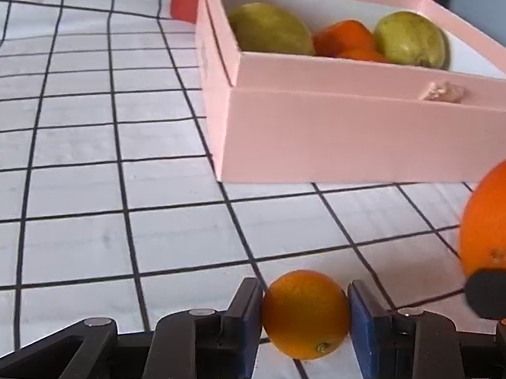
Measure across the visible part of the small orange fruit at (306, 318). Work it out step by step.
Physical size ≈ 2.7 cm
Endpoints: (306, 270), (306, 359)
Size in pixels = 359 − 270 = 89 px
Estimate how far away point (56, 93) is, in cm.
27.9
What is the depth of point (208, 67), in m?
0.284
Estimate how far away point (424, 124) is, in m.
0.242
